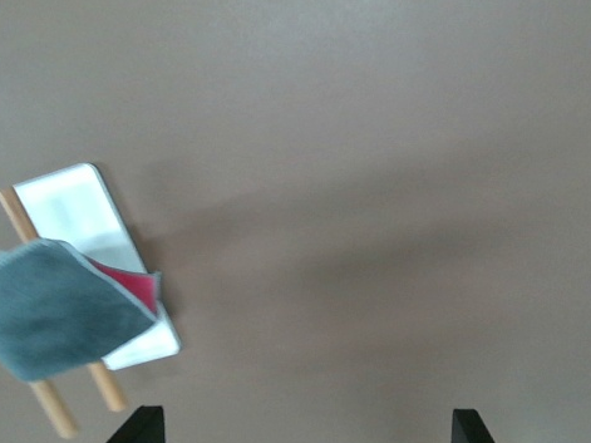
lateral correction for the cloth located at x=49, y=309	Left.
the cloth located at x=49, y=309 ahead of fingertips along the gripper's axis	0.275 metres.
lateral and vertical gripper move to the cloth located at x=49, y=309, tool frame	0.257 metres to the left, then 0.031 metres down.
